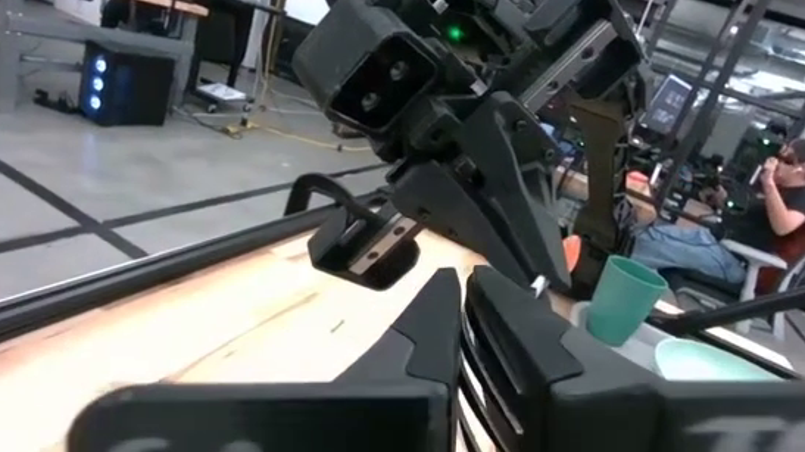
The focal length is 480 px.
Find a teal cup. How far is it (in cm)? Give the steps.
Position in the image: (630, 289)
Edge pixels: (597, 290), (648, 316)
Size in pixels = sqrt((648 - 597)^2 + (316 - 290)^2) = 57 px
Real size ≈ 6.9 cm
Distance = focal length * real size / size in pixels = 480 * 6.9 / 57 = 58.1 cm
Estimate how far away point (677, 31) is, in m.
4.40
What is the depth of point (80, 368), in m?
0.33
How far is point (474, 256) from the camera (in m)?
0.76
